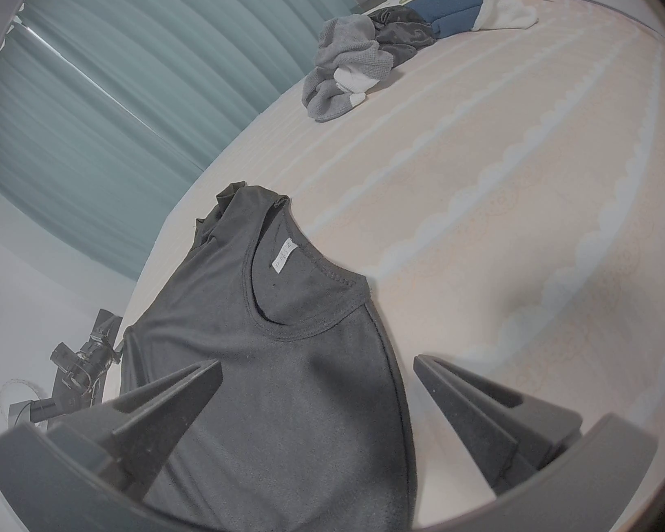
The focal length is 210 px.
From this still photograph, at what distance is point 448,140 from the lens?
152mm

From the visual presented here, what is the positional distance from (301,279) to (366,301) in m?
0.061

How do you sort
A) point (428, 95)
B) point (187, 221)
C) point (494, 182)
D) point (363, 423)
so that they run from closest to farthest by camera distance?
point (363, 423) < point (494, 182) < point (428, 95) < point (187, 221)

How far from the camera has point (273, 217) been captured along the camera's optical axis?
0.754 feet

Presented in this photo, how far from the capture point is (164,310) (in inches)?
12.42

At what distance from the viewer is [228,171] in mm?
576

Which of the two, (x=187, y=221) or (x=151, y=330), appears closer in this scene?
(x=151, y=330)

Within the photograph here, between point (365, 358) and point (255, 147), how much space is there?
607 mm

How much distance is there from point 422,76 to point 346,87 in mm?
128

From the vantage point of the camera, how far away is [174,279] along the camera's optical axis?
0.344 metres

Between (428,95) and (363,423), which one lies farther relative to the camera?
(428,95)

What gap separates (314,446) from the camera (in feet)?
0.324

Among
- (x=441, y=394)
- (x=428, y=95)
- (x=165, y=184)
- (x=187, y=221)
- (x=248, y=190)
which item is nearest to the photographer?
(x=441, y=394)

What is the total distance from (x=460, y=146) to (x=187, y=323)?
35.5 cm

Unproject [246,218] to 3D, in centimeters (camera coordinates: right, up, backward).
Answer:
(-11.2, 6.3, -26.1)

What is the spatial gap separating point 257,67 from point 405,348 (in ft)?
5.307

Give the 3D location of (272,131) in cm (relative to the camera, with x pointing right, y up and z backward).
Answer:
(-16.3, 37.5, -51.1)

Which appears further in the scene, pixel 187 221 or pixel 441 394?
pixel 187 221

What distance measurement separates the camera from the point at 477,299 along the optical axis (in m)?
0.098

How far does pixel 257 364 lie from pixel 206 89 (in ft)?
5.305

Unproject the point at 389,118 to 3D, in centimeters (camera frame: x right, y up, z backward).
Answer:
(7.0, 17.3, -21.4)

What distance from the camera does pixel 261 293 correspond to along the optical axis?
184mm

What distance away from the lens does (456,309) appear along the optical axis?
10.2cm
